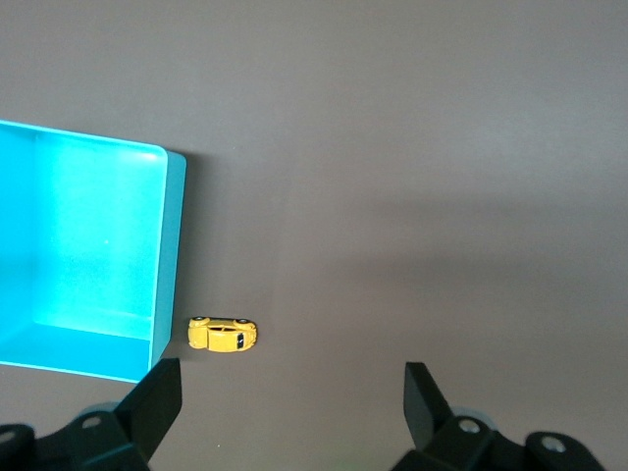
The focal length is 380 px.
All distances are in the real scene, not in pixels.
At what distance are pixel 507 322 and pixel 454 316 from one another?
88 mm

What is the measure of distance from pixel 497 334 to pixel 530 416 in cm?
16.7

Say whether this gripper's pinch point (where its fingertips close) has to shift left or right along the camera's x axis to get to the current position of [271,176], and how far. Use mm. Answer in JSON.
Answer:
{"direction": "left", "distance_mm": 57}

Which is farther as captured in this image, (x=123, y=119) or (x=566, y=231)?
(x=566, y=231)

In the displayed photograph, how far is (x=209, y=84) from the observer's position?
1.766 feet

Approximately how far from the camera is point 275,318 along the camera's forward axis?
1.991 feet

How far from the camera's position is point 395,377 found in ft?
2.058

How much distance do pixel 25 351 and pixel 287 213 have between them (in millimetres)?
426

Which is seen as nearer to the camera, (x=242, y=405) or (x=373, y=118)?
(x=373, y=118)

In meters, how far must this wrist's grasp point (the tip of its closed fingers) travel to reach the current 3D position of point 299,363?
0.479

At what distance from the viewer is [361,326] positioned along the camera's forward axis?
2.001ft

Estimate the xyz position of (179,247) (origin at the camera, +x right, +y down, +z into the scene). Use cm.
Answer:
(-21.1, 1.2, 58.2)

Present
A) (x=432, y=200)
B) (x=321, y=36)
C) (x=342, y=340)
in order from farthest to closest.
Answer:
(x=342, y=340) → (x=432, y=200) → (x=321, y=36)

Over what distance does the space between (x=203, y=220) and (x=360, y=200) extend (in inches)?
9.40

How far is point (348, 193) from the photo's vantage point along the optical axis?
22.41 inches

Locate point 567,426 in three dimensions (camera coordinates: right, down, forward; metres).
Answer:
(0.431, 0.321, 0.648)

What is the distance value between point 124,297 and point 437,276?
49.5 centimetres

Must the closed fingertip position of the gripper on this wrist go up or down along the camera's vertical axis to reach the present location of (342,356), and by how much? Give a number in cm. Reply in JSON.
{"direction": "down", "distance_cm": 12.9}

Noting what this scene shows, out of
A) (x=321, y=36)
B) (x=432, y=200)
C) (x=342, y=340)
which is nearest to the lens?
(x=321, y=36)

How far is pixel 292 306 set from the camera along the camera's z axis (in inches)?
23.75

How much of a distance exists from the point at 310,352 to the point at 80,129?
485mm

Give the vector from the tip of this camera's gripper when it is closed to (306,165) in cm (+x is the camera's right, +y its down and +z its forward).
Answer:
(-0.5, -17.2, 39.6)

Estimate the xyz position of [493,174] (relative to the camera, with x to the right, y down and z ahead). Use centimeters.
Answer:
(26.3, -9.8, 56.5)

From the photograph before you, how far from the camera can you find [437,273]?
0.594 metres

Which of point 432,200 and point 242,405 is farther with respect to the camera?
point 242,405

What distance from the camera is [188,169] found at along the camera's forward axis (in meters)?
0.561

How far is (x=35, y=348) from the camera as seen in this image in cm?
55.1
